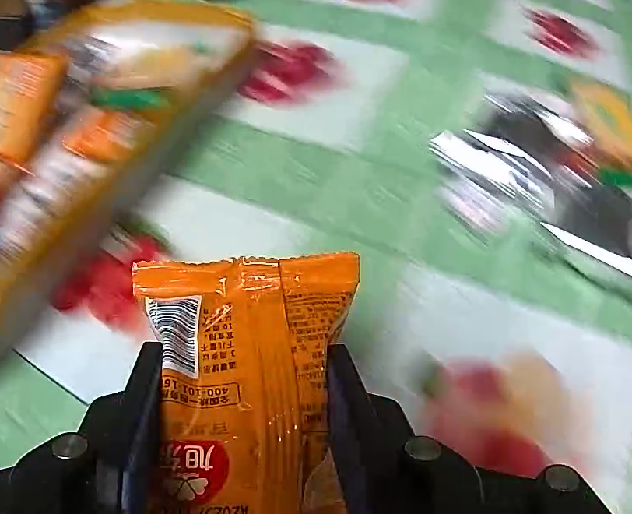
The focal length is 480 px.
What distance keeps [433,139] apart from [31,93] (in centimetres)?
26.7

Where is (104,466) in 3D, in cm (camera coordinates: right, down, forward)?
(-3.4, 3.6, 7.0)

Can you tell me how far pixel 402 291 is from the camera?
8.95 inches

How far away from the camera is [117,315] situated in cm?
21.6

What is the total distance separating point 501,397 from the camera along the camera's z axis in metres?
0.195

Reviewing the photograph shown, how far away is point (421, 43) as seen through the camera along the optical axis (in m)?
0.364

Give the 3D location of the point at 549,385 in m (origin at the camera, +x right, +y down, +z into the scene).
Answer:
(0.109, 0.060, 0.198)

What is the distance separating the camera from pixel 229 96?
309 mm

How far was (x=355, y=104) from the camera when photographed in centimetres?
31.1

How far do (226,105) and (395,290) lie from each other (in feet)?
0.574

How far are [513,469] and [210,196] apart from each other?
0.208m

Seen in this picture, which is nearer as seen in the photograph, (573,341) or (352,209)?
(573,341)

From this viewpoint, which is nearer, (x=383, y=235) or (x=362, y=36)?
(x=383, y=235)

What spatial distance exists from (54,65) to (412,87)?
0.824ft

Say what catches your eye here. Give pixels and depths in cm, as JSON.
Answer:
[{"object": "yellow-green bar", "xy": [613, 122], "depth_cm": 27.9}, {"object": "orange snack packet", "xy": [249, 316], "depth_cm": 11.7}, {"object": "tray", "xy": [4, 306], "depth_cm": 18.1}]

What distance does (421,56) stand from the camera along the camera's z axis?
0.351m

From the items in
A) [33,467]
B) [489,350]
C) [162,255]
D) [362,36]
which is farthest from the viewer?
[362,36]

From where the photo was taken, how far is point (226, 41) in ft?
1.082
